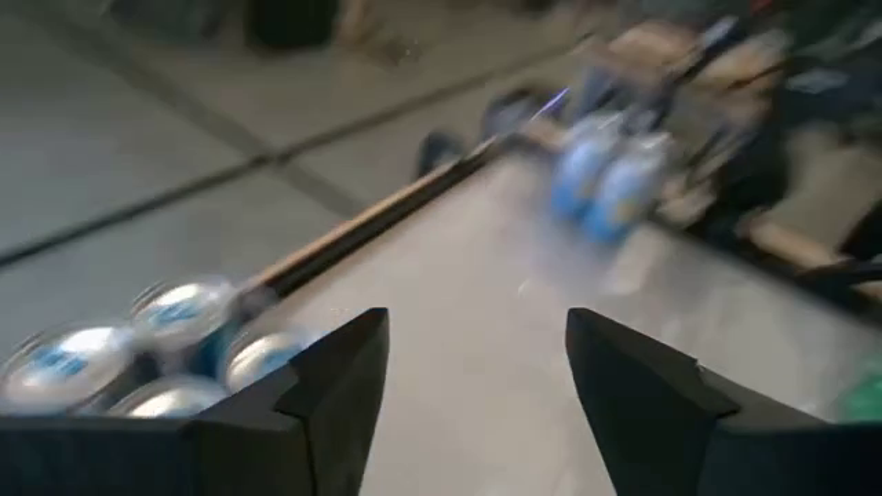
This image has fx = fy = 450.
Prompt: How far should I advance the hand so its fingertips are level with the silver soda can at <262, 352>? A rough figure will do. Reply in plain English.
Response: The forward offset of the silver soda can at <262, 352> from the gripper's fingertips along the gripper's axis is 7 inches.

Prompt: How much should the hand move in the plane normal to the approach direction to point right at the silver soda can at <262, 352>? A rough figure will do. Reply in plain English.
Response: The in-plane displacement from the gripper axis to the silver soda can at <262, 352> amounts to 5 inches left and 5 inches down.

